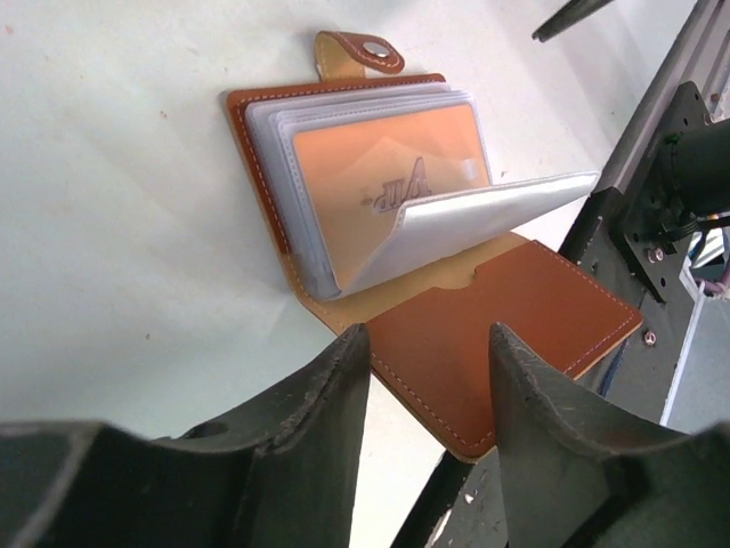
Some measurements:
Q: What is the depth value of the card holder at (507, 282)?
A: From the viewpoint of this photo, the card holder at (507, 282) is 189 millimetres away.
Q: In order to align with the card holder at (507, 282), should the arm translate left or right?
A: From the hand's current position, the card holder at (507, 282) is to the right.
